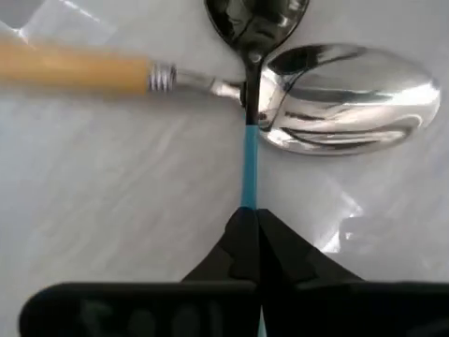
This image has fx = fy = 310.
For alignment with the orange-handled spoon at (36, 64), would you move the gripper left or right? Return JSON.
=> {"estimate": "left"}
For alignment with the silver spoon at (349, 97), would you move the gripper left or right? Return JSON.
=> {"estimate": "right"}
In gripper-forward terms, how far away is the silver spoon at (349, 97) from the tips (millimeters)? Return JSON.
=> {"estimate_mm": 14}
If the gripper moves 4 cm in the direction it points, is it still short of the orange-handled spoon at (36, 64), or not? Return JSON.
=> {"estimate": false}
